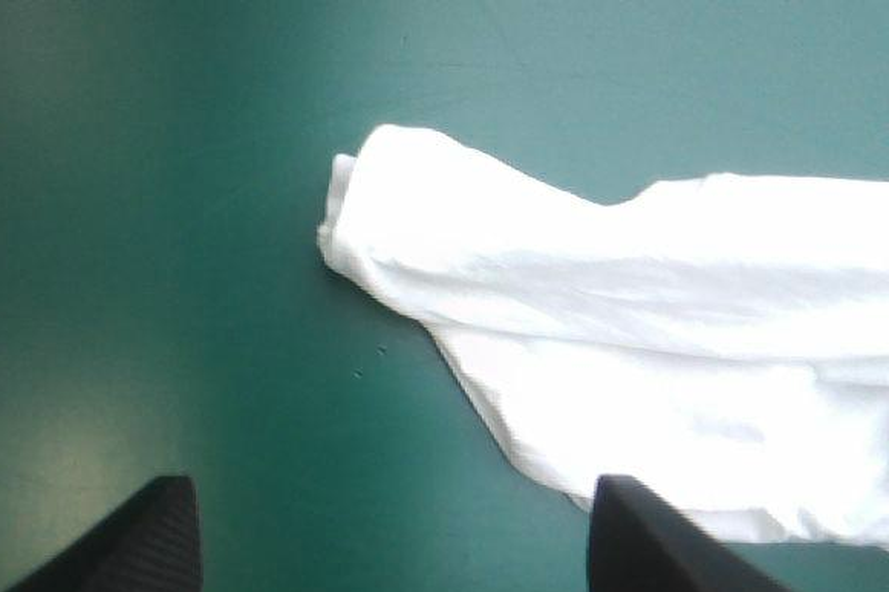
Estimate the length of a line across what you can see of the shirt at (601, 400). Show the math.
Real size ≈ 12.3 cm
Edges: (589, 509), (625, 202)
Apparent size = √((625 - 589)² + (509 - 202)²) = 309 px
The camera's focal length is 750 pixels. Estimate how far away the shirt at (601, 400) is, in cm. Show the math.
Distance from the camera = focal length · real size / apparent size = 750 · 12.3 / 309 = 29.9 cm
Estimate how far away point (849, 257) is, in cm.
30.1
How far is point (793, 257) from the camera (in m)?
0.299
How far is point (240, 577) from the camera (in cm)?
30.7
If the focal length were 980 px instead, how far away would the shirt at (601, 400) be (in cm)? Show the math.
Distance from the camera = focal length · real size / apparent size = 980 · 12.3 / 309 = 39.0 cm
